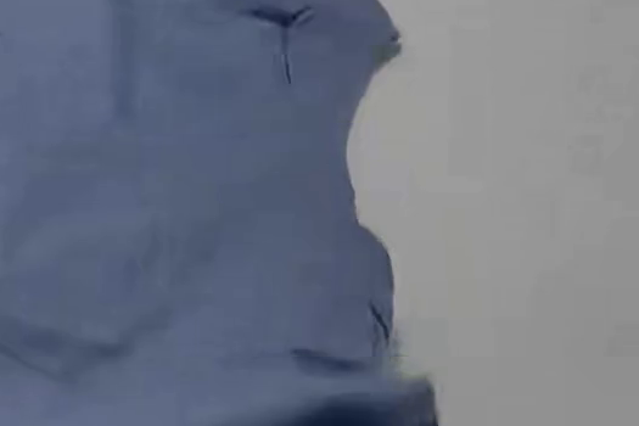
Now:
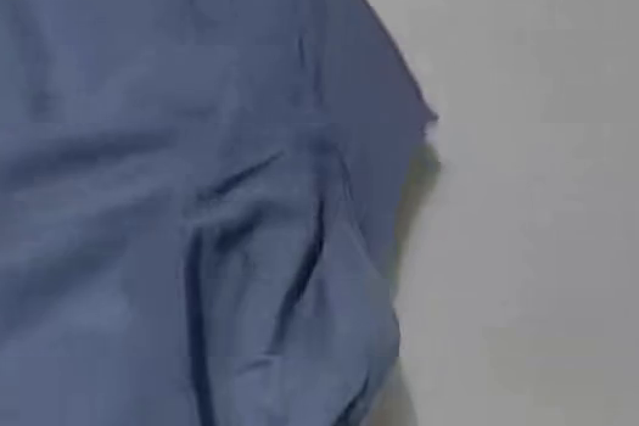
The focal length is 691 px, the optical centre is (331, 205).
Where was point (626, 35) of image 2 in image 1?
[637, 96]
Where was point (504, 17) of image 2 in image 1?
[530, 84]
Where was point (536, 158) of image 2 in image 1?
[577, 190]
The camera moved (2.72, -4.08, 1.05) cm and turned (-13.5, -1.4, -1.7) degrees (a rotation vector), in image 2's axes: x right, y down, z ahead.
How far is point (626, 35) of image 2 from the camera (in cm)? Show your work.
Match in image 1: (637, 96)
Lens distortion: too large to triangulate
Depth ~ 24.5 cm
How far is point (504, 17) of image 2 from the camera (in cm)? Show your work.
Match in image 1: (530, 84)
Lens distortion: too large to triangulate
Depth ~ 24.4 cm
